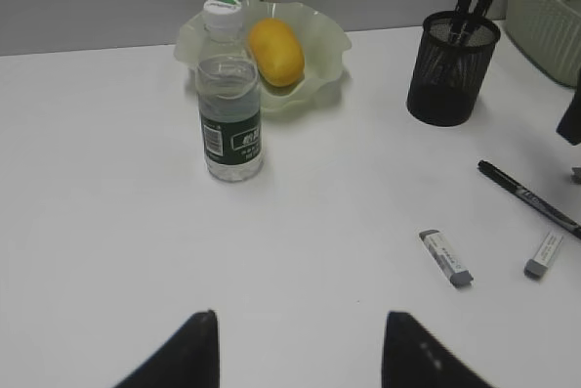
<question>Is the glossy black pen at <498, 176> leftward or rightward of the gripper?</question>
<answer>right</answer>
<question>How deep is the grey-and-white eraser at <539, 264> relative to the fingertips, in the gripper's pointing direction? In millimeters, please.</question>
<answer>roughly 277 mm</answer>
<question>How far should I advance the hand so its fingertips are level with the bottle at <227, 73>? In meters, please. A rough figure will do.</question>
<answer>roughly 0.32 m</answer>
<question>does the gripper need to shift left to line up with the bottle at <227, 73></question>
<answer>yes</answer>
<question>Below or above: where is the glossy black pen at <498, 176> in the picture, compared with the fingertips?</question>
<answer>above</answer>
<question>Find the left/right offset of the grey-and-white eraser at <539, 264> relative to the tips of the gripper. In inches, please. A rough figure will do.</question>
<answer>right 8 in</answer>
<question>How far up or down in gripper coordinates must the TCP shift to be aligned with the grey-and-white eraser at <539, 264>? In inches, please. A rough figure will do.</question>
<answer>down 4 in</answer>
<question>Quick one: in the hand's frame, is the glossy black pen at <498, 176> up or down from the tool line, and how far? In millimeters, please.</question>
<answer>down 65 mm</answer>
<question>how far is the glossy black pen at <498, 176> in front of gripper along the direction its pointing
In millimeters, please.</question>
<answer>roughly 379 mm</answer>
